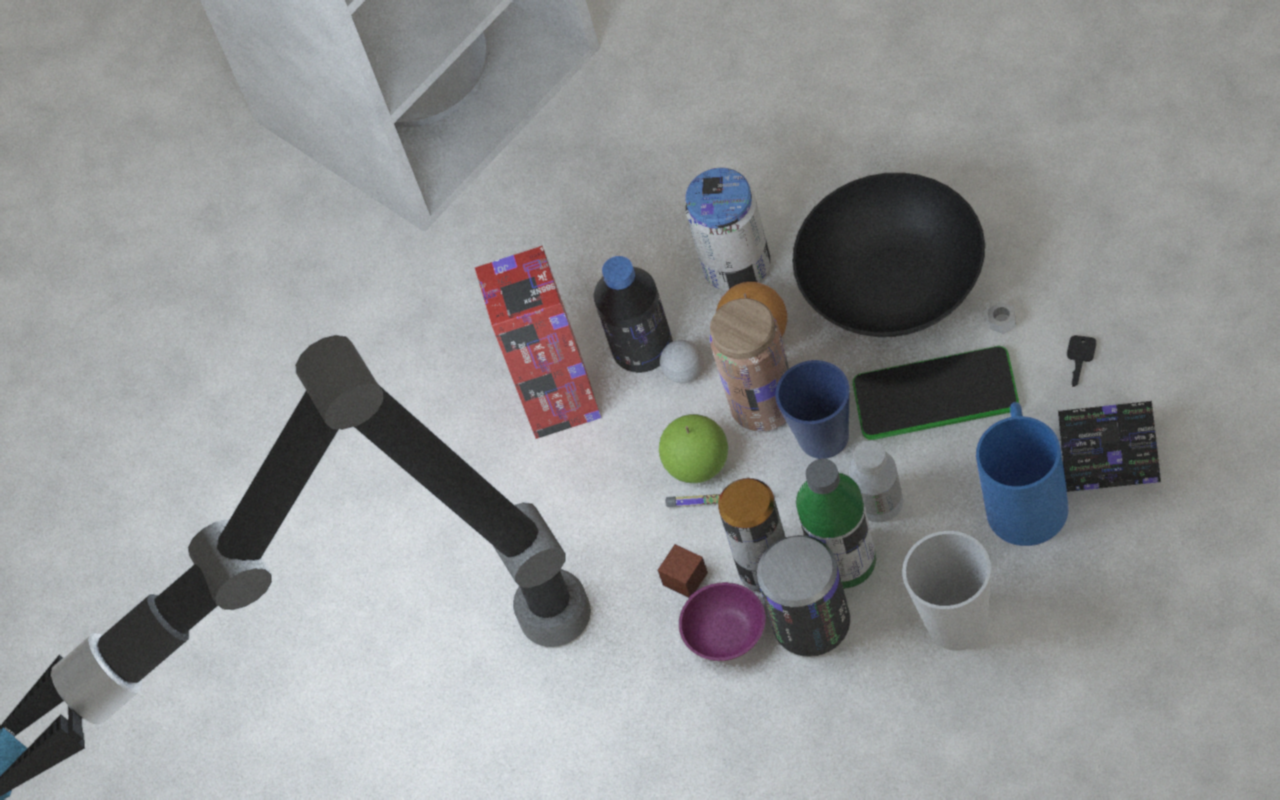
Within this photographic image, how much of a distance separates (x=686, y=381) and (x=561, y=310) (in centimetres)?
20.6

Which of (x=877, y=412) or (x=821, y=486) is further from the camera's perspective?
(x=877, y=412)

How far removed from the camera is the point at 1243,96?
3.58 meters

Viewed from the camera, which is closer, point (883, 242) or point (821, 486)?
point (821, 486)

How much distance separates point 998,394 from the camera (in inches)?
135.38

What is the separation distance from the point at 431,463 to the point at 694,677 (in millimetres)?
412

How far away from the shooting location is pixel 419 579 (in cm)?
345.3

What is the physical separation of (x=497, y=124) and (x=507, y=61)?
8.0 centimetres

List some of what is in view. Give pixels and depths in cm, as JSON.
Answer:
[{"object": "bottle", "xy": [631, 315], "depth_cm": 344.5}, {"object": "box", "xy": [537, 342], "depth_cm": 337.4}]

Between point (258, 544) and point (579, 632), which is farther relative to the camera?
point (579, 632)

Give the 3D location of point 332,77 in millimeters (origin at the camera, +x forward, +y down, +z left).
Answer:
(3495, -316, 301)

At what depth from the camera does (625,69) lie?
12.224ft

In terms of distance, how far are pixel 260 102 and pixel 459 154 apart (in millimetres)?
217

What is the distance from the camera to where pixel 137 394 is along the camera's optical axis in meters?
3.62

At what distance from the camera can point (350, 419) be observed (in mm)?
2950

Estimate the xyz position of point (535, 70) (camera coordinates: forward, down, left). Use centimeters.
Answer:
(372.9, -34.4, 10.9)

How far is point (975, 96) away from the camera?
3.63 m

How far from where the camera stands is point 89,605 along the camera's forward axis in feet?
11.49
